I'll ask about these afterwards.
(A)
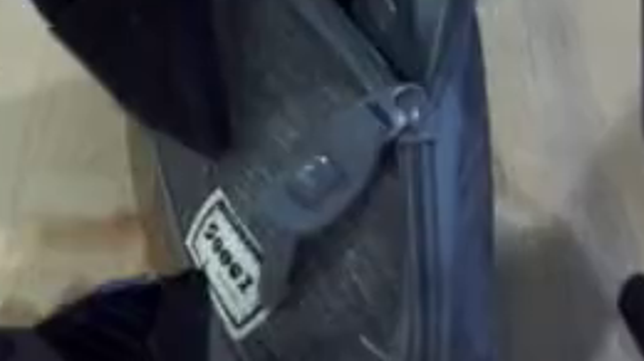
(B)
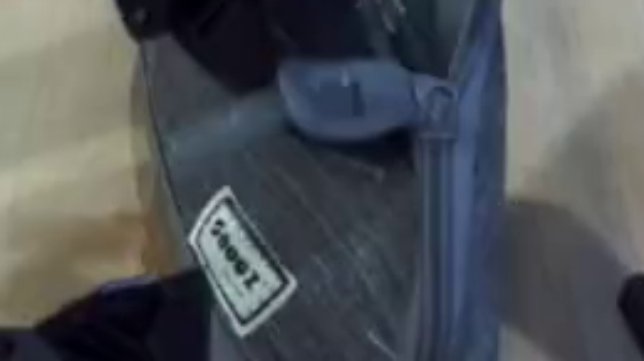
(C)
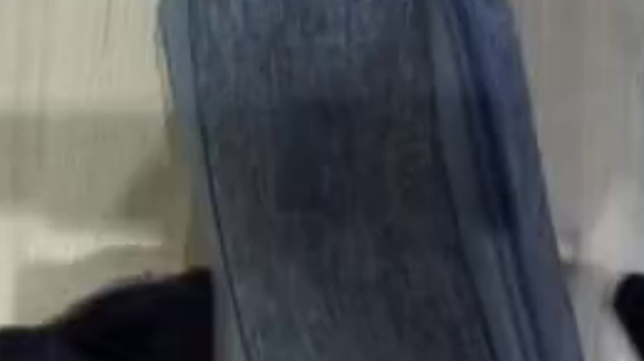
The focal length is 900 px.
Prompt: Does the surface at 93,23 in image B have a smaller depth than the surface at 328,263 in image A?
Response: no

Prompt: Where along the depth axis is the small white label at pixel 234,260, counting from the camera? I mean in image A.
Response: about 22.1 cm

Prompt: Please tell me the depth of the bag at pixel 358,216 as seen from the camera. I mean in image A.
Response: about 19.8 cm

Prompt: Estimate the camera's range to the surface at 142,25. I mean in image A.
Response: about 19.8 cm

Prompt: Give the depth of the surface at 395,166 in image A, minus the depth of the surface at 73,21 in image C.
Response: -6.9 cm

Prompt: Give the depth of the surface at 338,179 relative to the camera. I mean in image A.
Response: about 19.7 cm

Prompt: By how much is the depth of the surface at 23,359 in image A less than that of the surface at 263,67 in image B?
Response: 5.2 cm

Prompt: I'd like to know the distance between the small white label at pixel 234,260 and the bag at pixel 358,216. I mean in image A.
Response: about 3.9 cm

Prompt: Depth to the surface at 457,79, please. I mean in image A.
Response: about 20.4 cm

